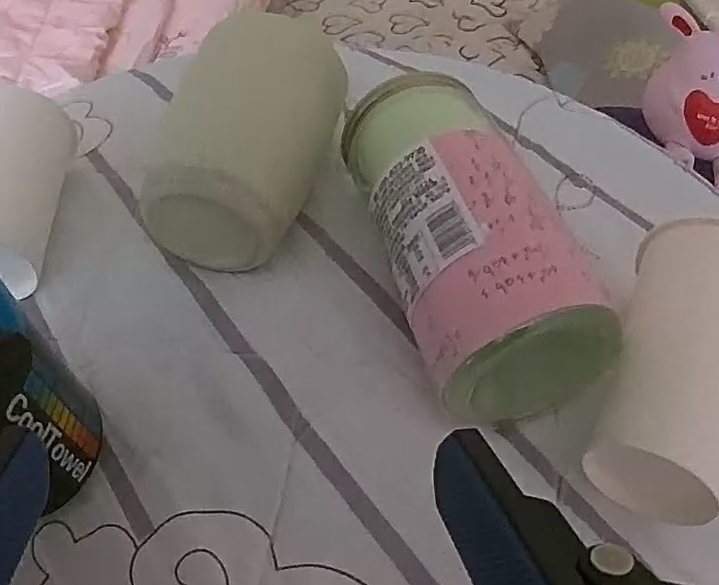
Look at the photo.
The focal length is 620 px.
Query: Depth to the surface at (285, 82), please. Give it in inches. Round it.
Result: Roughly 10 inches from the viewpoint.
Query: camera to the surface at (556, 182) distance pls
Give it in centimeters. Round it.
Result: Roughly 30 centimeters.
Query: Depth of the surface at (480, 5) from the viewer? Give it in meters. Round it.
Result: Estimated at 1.33 meters.
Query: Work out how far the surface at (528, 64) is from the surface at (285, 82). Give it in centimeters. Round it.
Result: Approximately 103 centimeters.
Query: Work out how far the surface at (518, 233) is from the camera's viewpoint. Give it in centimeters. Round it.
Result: 19 centimeters, roughly.
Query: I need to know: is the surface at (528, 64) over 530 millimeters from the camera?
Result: Yes.
